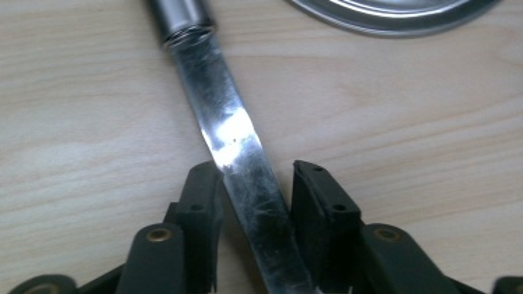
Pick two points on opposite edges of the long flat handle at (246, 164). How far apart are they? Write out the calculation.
Actual size ~ 1.4 cm
Opposite edges: (222, 174), (265, 157)
Apparent size = sqrt((265 - 222)**2 + (174 - 157)**2) = 46 px
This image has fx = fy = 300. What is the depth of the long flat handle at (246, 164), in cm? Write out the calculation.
Depth = focal length * actual size / apparent size = 300 * 1.4 / 46 = 9.1 cm
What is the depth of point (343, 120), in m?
0.121
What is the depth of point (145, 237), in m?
0.067
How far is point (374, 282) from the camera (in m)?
0.060
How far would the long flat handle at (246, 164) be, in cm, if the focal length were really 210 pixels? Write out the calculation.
Depth = focal length * actual size / apparent size = 210 * 1.4 / 46 = 6.4 cm
